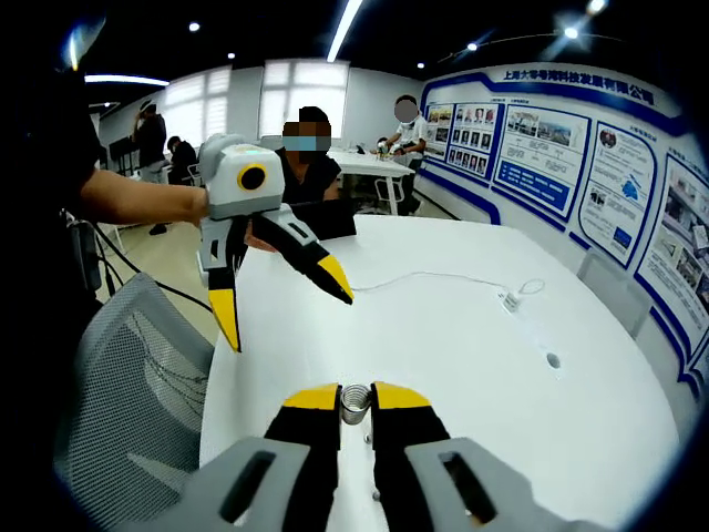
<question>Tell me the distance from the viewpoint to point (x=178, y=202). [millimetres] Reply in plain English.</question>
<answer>Point (x=178, y=202) has a depth from the camera of 209 mm.</answer>
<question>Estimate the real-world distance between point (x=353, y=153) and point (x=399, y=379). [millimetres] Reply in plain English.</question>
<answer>The direct distance between point (x=353, y=153) and point (x=399, y=379) works out to 3169 mm.</answer>
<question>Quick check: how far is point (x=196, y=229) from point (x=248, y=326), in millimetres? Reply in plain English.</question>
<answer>Straight-line distance, point (x=196, y=229) to point (x=248, y=326): 2744 mm.</answer>
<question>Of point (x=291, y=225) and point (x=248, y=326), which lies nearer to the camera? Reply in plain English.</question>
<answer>Point (x=291, y=225) and point (x=248, y=326) differ in depth, and the closer of them is point (x=291, y=225).</answer>
